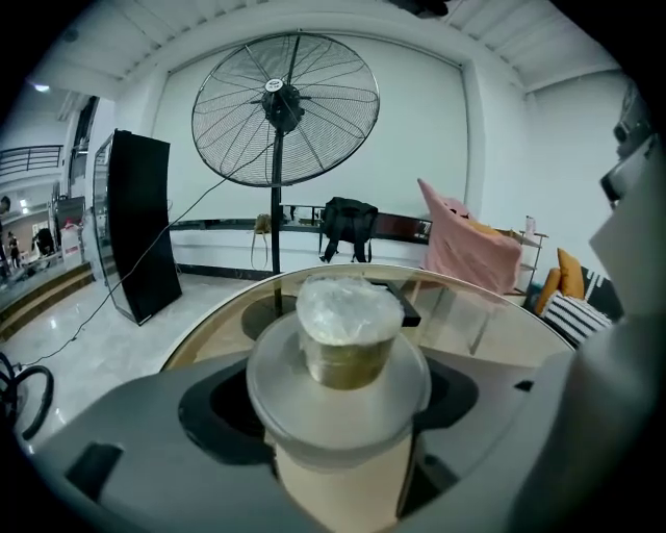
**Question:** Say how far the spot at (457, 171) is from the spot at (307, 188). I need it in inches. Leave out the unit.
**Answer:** 58.0

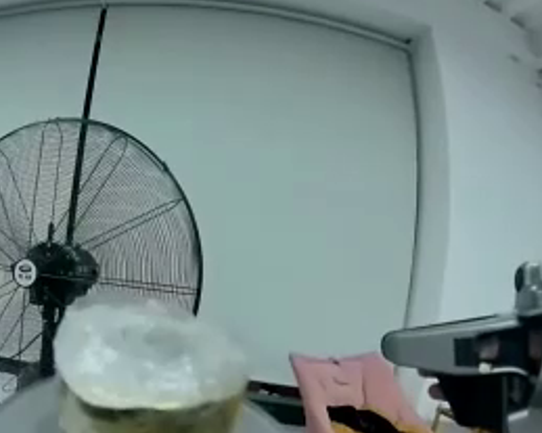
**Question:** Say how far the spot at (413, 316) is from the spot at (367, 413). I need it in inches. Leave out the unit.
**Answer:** 28.1

